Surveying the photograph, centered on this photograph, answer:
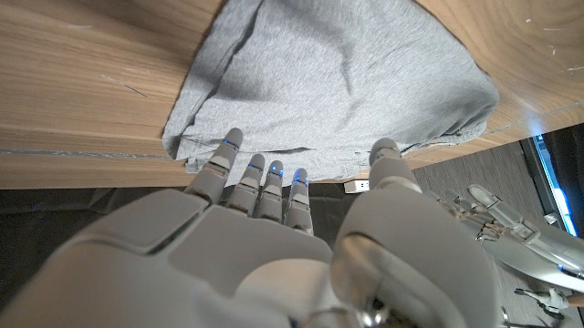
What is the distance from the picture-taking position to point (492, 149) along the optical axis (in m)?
1.475

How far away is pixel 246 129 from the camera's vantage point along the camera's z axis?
0.945 feet

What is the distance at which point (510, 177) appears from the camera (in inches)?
55.08

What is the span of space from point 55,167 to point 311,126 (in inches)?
18.03

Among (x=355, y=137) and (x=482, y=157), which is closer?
(x=355, y=137)

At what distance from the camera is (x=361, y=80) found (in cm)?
21.4

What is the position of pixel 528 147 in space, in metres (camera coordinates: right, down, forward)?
(1.625, -0.137, 1.368)

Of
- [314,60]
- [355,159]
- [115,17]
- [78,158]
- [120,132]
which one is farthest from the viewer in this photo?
[355,159]

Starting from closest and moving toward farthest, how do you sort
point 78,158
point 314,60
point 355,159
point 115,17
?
point 115,17 < point 314,60 < point 78,158 < point 355,159

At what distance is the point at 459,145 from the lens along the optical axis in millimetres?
549

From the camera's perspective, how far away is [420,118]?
32.7 cm

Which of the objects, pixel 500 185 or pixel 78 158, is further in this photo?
pixel 500 185

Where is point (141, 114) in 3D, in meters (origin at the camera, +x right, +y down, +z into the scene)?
(-0.173, -0.060, 0.238)

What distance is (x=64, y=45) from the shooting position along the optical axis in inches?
5.74

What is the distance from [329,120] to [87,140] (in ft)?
1.129

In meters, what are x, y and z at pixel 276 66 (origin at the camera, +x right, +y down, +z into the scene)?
(-0.011, -0.086, 0.183)

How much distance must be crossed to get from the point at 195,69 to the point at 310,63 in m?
0.102

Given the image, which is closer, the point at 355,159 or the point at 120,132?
the point at 120,132

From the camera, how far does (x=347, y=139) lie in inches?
14.56

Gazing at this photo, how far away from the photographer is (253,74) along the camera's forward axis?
0.189 meters

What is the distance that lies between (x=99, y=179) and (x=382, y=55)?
594 millimetres

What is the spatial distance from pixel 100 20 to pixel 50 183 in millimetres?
513

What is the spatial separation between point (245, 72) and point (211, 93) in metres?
0.050
